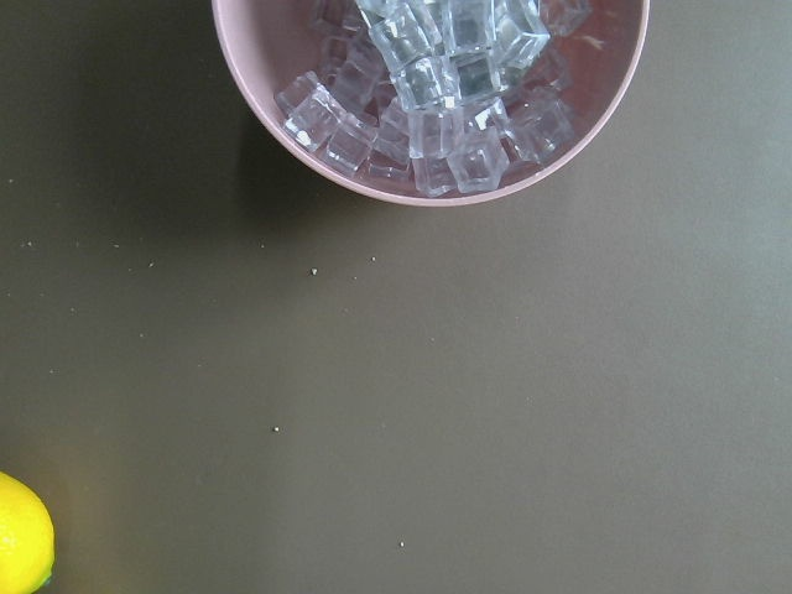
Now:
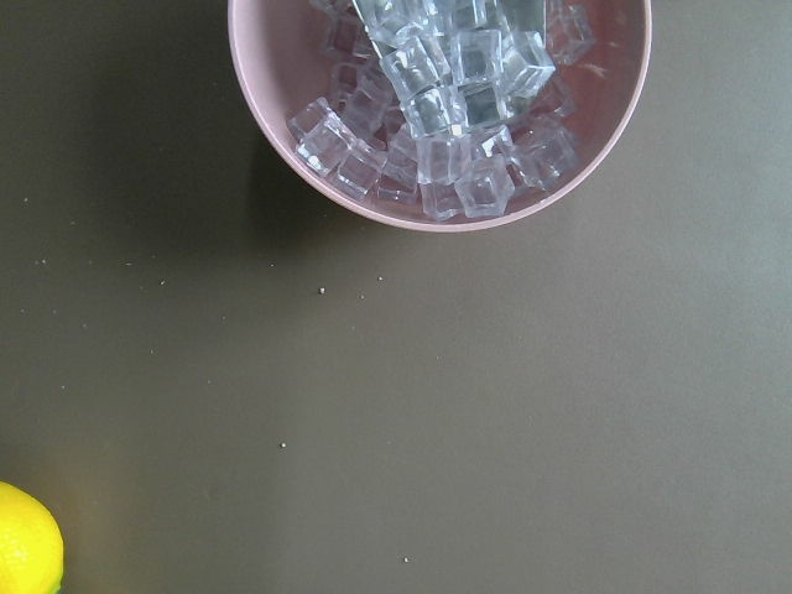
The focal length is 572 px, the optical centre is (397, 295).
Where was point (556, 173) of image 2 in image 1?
[551, 147]
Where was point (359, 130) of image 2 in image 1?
[349, 105]
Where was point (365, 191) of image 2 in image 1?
[356, 167]
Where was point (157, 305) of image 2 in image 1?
[146, 287]
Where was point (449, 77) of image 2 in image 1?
[441, 47]
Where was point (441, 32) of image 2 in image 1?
[431, 0]
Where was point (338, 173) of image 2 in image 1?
[327, 149]
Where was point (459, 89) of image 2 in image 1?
[451, 60]
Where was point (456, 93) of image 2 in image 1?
[448, 64]
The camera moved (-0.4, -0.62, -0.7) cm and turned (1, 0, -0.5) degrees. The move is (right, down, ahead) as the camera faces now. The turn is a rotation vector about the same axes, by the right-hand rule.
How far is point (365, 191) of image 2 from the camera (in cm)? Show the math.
Same point in image 1: (356, 167)
Lens distortion: small
Without the rotation = (356, 167) rotated by (-1, 0, 0.5) degrees = (357, 177)
Disparity in y = 177 - 191 = -14 px
Pixels from centre = 177 - 295 = -118 px
Depth = (focal length * move down - pixels from centre * move ahead) / disparity = (572 * (-0.62) - (-118) * (-0.7)) / (-14) = (-354.64 - 82.6) / (-14) = -437.24 / (-14) = 31.2 cm
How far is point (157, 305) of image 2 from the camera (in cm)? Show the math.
Same point in image 1: (146, 287)
Lens distortion: small
Without the rotation = (146, 287) rotated by (-1, 0, 0.5) degrees = (146, 295)
Disparity in x = 146 - 157 = -11 px
Pixels from centre = 146 - 397 = -251 px
Depth = (focal length * move right - pixels from centre * move ahead) / disparity = (572 * (-0.4) - (-251) * (-0.7)) / (-11) = (-228.8 - 175.7) / (-11) = -404.5 / (-11) = 36.8 cm
